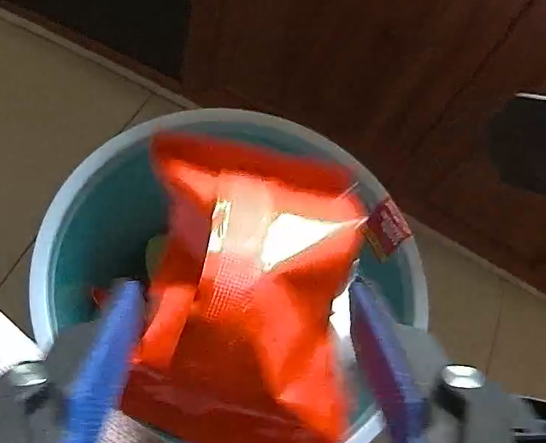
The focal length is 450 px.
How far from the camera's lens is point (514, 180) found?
0.079 meters

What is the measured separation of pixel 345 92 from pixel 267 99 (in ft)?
0.436

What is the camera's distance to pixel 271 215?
0.403 ft

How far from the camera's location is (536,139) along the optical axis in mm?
73

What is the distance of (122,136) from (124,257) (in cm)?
13.1

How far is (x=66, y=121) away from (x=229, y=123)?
576mm

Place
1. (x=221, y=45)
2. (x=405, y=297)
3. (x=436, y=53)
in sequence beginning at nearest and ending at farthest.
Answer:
(x=405, y=297) < (x=436, y=53) < (x=221, y=45)

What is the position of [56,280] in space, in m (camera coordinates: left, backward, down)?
(0.119, -0.228, 0.035)

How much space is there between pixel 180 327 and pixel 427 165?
0.596 meters

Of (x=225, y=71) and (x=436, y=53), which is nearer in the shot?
(x=436, y=53)

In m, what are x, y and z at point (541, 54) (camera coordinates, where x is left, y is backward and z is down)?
(-0.303, -0.412, -0.176)

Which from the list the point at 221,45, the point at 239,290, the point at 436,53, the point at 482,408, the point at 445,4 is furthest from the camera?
the point at 221,45

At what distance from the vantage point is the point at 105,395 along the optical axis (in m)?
0.084

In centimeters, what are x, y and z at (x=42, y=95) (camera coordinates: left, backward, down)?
(43.3, -74.9, -23.2)

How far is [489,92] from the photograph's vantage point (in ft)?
1.595

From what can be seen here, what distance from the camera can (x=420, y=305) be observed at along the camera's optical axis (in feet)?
0.876

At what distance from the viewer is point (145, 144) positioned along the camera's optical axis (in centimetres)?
27.5

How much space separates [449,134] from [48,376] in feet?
1.924

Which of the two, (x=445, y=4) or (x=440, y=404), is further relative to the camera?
(x=445, y=4)

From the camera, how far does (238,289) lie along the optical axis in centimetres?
11.0

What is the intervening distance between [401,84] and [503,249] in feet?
1.217

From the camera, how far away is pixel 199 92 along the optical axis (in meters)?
0.718

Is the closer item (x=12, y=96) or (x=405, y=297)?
(x=405, y=297)
